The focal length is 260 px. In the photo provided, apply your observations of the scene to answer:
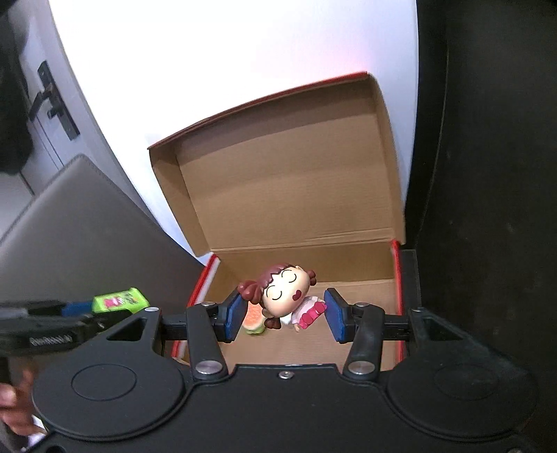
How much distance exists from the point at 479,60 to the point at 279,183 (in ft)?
0.916

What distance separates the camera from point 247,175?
0.353 metres

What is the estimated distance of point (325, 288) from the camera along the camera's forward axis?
0.439 metres

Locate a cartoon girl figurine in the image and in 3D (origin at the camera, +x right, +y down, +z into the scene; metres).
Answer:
(283, 294), at (-0.004, 0.027, 0.129)

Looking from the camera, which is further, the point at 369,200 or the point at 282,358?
the point at 282,358

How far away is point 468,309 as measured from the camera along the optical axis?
19.0 cm

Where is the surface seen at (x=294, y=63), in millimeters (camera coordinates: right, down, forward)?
(4, -202, 259)

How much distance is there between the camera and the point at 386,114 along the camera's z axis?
234mm

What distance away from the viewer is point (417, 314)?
0.289 feet

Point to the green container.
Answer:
(119, 301)

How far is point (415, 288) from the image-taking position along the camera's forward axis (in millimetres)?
383

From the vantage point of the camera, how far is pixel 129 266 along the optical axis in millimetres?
353

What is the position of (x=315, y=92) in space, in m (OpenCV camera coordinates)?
(0.027, -0.162, 0.263)

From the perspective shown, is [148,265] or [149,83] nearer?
[149,83]

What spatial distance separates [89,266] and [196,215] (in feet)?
0.633

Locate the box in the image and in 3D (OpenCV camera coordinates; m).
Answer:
(392, 250), at (0.135, 0.016, 0.335)

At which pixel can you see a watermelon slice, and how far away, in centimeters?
(253, 322), 41.0 centimeters

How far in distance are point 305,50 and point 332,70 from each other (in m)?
0.039

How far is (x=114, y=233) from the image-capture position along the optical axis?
0.336 meters

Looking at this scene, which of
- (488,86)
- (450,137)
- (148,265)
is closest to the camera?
(488,86)

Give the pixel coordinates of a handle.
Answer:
(52, 100)

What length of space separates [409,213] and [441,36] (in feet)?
0.851
